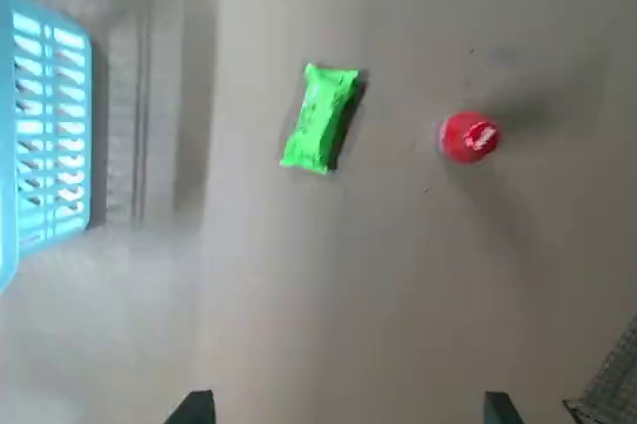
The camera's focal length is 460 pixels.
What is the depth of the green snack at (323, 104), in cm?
53.2
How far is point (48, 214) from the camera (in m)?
0.492
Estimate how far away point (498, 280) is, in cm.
58.8
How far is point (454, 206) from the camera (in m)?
0.569
